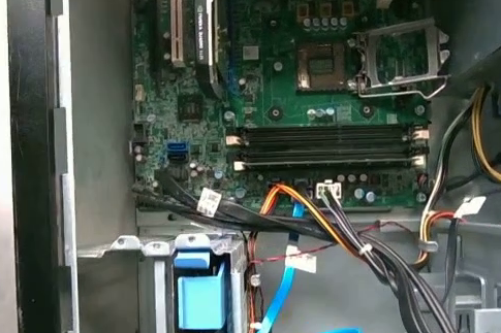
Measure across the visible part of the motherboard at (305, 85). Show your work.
Physical span ≈ 24.7 cm
Edge pixels: (134, 85), (443, 85)
Apparent span = 443 - 134 = 309 px
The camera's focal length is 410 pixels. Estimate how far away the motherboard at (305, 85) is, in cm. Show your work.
Distance = focal length · physical span / apparent span = 410 · 24.7 / 309 = 32.8 cm
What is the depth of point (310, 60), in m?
0.338
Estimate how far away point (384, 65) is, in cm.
33.0
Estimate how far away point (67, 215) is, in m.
0.196
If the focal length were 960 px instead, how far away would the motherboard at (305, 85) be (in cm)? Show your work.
Distance = focal length · physical span / apparent span = 960 · 24.7 / 309 = 76.7 cm
